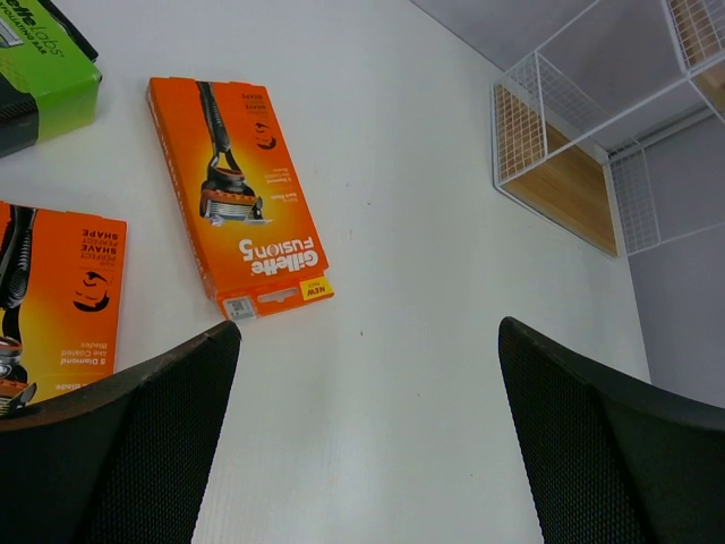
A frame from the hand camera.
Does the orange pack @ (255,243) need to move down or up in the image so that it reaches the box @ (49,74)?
up
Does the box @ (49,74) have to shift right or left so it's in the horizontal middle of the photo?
right
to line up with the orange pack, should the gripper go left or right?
left
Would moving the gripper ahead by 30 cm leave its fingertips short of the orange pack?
no
